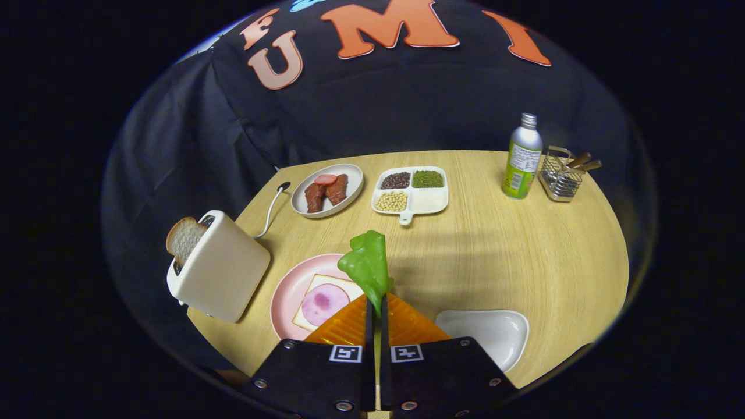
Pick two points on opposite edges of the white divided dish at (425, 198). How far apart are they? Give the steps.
True span ≈ 16.1 cm
Edges: (372, 197), (448, 193)
Apparent span = √((448 − 372)² + (197 − 193)²) = 76 px
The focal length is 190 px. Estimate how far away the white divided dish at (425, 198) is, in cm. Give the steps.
Depth = focal length × true span ÷ apparent span = 190 × 16.1 ÷ 76 = 40.3 cm
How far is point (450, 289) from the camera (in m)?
0.241
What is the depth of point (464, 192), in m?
0.366
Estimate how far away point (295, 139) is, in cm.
80.7
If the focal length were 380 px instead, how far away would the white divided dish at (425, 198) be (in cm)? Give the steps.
Depth = focal length × true span ÷ apparent span = 380 × 16.1 ÷ 76 = 80.5 cm
